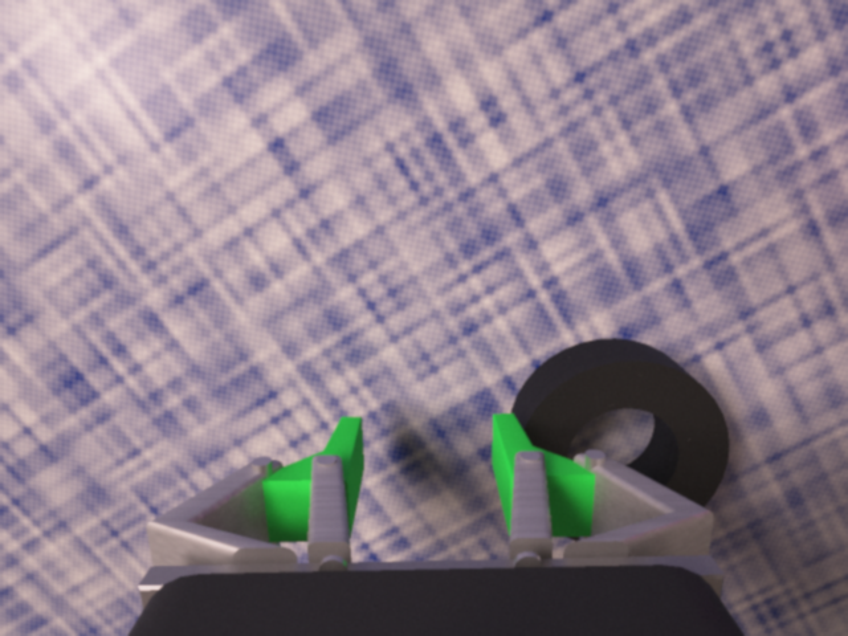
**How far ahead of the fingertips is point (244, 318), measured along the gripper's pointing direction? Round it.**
2 cm.

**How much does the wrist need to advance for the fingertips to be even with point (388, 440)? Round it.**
2 cm.

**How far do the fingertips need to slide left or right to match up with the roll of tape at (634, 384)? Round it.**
Right 6 cm.

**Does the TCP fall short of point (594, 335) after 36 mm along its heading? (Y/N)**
N.

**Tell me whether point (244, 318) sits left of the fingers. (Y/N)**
Y.

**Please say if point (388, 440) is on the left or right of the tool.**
Left.

